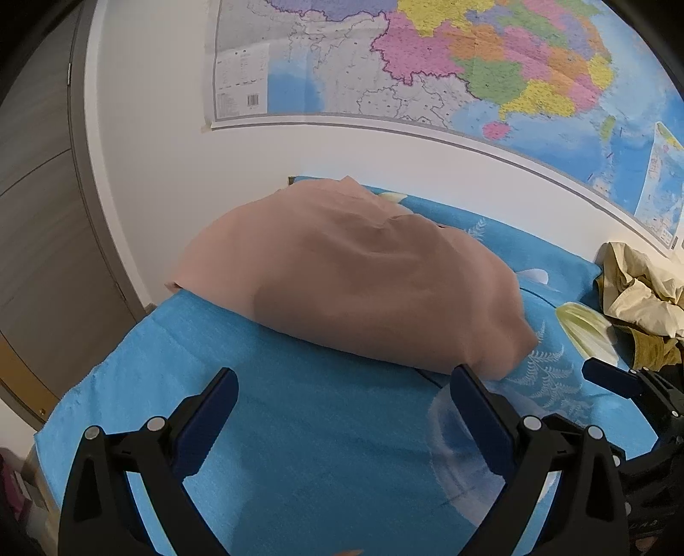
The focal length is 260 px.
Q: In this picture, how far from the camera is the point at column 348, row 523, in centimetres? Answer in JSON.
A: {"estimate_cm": 10.9}
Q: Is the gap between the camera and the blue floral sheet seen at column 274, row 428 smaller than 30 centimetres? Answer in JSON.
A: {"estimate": true}
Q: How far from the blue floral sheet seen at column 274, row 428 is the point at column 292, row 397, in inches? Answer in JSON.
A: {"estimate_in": 1.0}
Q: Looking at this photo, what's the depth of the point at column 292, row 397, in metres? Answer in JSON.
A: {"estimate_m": 0.171}
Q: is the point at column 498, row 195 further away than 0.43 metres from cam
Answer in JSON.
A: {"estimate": false}
